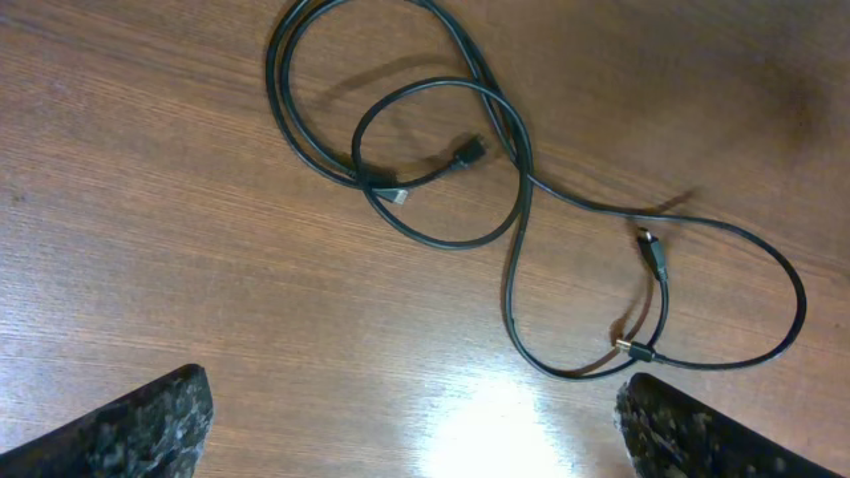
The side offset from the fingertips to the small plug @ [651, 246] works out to 7.8 in to the right.
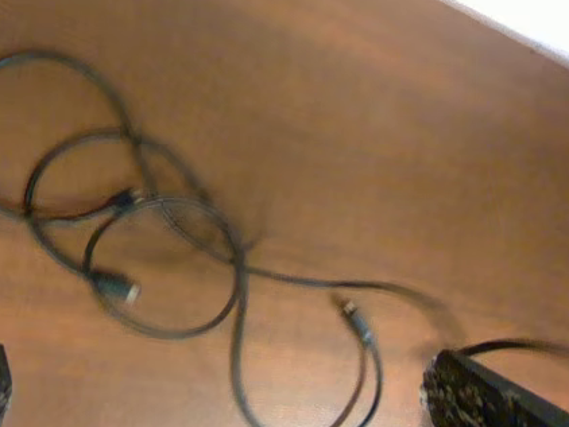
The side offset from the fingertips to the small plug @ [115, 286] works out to 3.8 in to the left.
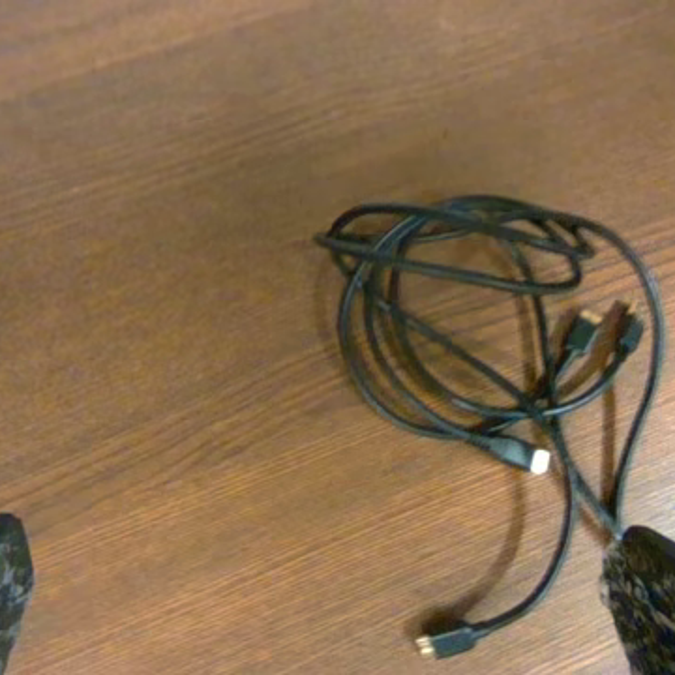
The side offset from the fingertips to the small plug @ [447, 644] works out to 2.2 in to the right.
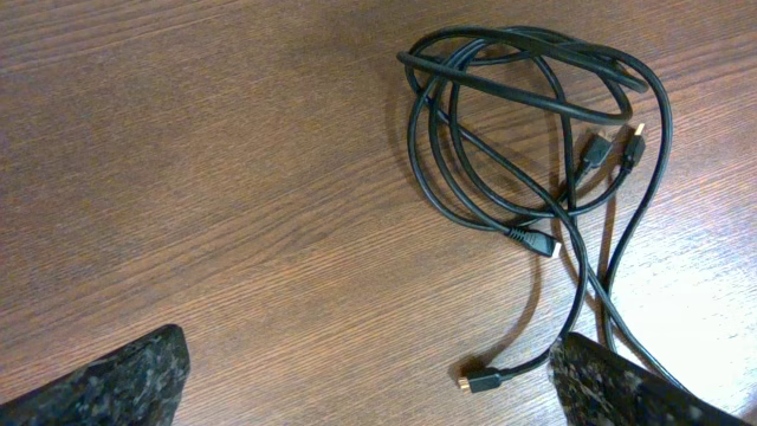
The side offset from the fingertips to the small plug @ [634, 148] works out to 7.3 in to the right.
